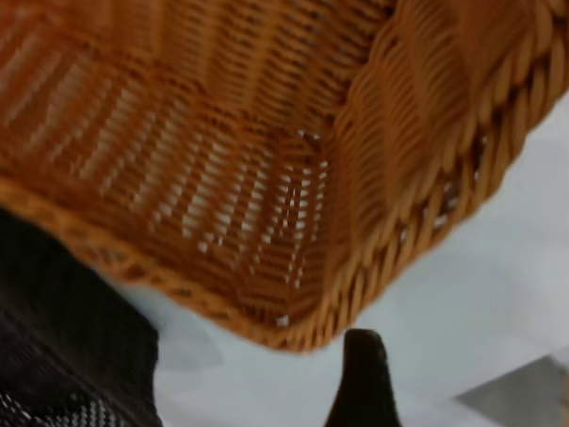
Euclidean the brown basket at column 296, row 172–point column 89, row 57 (mm) ... 120
viewer distance to point column 335, row 121 (mm) ... 266
depth of the brown basket at column 296, row 172 (mm) ... 279
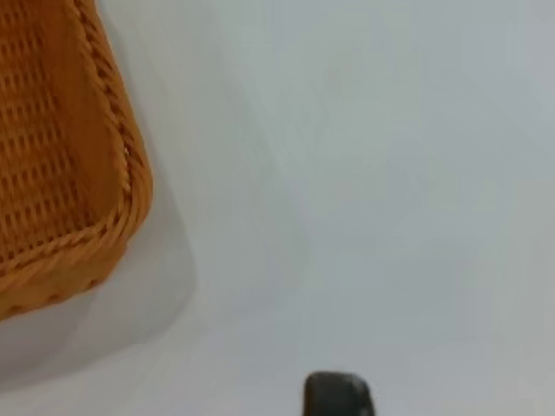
Euclidean point column 476, row 24–point column 387, row 43 (mm) ... 53
viewer distance to point column 476, row 24 (mm) ... 611
depth of point column 210, row 104 (mm) ... 593
